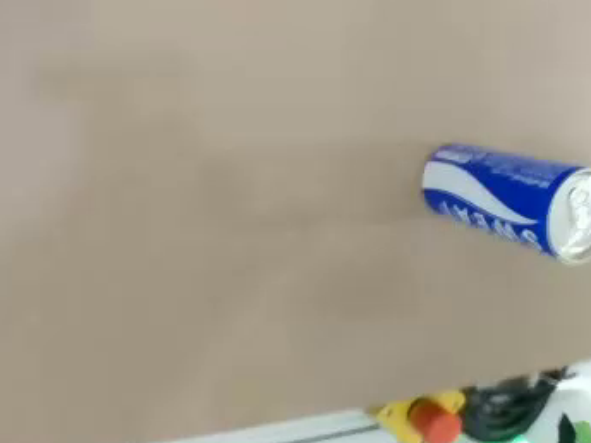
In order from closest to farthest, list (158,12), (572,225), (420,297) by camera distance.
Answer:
(572,225) < (158,12) < (420,297)

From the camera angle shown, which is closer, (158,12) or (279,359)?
(158,12)

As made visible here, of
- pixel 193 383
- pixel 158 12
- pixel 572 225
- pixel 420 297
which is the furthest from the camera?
pixel 420 297

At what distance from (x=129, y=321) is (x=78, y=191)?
8.5 centimetres

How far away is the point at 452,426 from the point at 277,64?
0.346 meters

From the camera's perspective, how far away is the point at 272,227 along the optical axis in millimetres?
387

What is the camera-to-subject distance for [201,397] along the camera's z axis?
15.37 inches

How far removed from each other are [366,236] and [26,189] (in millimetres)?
216

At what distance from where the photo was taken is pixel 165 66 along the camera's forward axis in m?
0.347

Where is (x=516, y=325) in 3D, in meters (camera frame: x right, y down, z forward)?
(0.176, 0.081, 0.471)

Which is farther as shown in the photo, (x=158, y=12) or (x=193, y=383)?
(x=193, y=383)

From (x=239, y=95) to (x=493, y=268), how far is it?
0.230 metres

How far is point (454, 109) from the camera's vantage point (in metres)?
0.416

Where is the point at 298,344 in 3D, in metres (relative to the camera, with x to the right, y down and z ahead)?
(0.001, 0.081, 0.407)

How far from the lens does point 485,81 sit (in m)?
0.421

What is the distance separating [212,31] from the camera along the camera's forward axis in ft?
1.155

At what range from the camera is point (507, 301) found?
462 mm

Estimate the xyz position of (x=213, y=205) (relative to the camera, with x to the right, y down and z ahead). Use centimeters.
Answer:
(-4.9, -1.0, 37.1)

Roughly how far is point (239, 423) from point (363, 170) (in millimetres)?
187

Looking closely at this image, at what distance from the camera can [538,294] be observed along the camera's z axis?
0.474 m

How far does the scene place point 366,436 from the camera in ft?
1.967

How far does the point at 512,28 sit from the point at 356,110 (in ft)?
0.460
